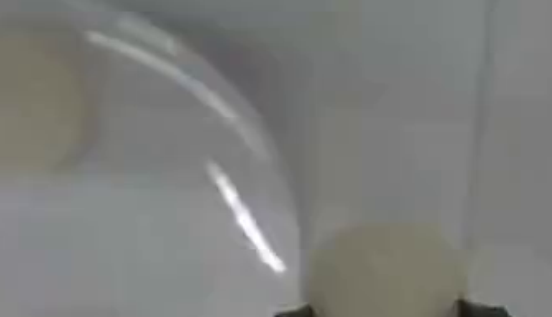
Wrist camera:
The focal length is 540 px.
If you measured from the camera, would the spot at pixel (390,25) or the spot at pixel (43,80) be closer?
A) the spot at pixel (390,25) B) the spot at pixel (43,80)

B

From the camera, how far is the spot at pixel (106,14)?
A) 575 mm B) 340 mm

B

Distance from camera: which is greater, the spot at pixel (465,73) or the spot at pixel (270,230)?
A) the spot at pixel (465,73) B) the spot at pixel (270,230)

A

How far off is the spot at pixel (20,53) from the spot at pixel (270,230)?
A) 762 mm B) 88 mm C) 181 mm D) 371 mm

C

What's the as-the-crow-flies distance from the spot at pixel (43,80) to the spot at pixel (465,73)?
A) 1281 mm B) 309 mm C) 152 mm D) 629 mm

B

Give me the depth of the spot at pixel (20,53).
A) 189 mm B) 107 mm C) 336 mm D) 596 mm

C

